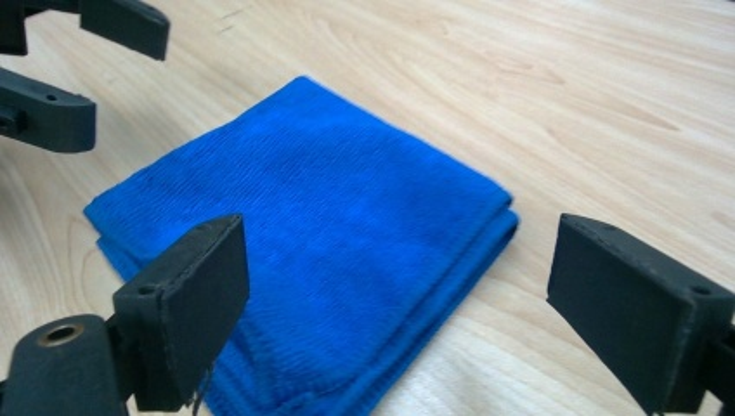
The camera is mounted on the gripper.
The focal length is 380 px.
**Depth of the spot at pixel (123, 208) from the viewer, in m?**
0.181

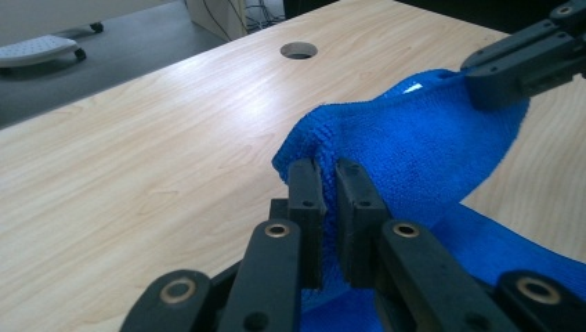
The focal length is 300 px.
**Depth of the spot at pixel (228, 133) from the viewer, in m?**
0.282

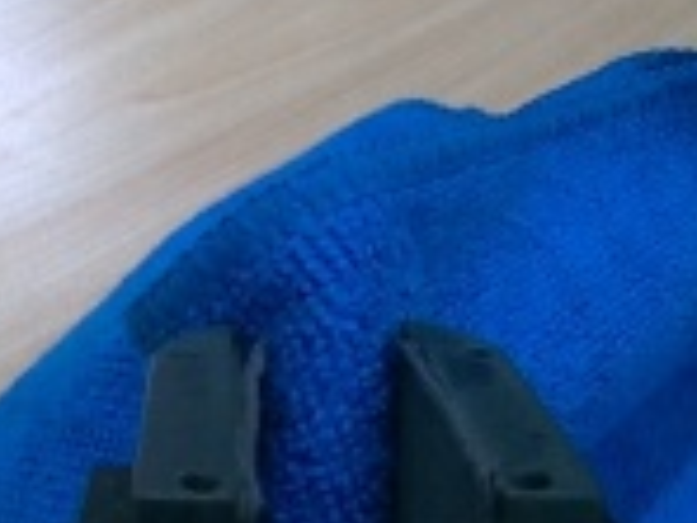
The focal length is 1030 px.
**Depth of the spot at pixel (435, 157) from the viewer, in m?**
0.120

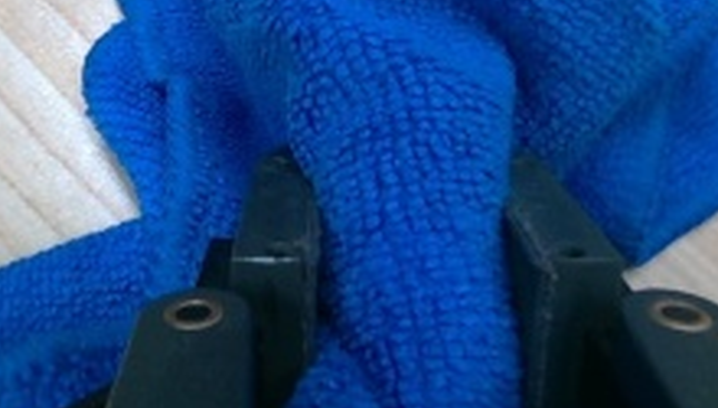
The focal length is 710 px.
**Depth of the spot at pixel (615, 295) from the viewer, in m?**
0.074

